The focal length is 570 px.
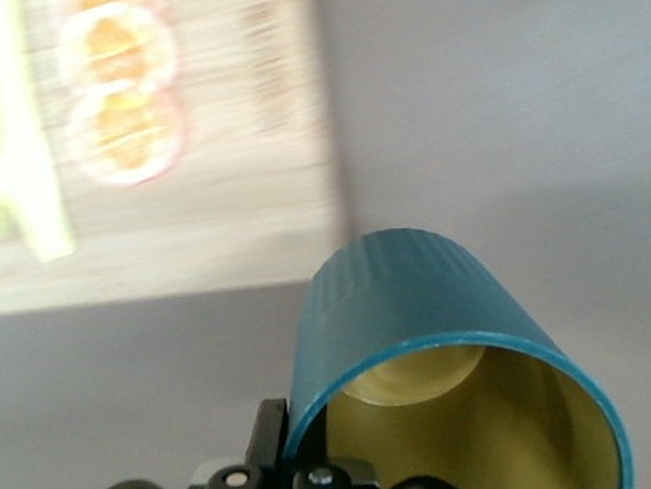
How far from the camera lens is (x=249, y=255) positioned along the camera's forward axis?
1.107ft

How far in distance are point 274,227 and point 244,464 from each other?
213mm

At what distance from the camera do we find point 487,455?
0.193m

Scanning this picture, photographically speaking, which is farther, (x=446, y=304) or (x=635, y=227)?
(x=635, y=227)

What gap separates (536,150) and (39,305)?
31.5cm

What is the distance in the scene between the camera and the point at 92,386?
1.234 feet

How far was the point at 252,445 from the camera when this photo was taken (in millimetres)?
137

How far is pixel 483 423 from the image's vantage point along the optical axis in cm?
20.4

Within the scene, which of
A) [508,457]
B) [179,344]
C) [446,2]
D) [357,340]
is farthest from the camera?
[179,344]

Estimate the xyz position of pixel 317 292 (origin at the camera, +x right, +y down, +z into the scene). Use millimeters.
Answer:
(-3, 15, 181)

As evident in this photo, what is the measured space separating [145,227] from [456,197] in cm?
18.3

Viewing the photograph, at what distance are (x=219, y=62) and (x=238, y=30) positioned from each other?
0.021m

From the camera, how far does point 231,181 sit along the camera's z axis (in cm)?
32.9

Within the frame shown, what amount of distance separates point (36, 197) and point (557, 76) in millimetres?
310

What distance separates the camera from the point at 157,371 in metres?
0.369

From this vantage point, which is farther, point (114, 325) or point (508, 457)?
point (114, 325)

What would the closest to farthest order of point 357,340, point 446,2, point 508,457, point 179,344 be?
point 357,340 → point 508,457 → point 446,2 → point 179,344

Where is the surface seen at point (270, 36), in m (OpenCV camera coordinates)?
(-0.030, -0.114, 0.310)

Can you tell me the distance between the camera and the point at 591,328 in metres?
0.326

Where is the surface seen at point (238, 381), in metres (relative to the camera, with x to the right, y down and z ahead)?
(-0.054, 0.086, 0.363)

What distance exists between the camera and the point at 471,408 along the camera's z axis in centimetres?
21.1

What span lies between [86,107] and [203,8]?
0.294 ft
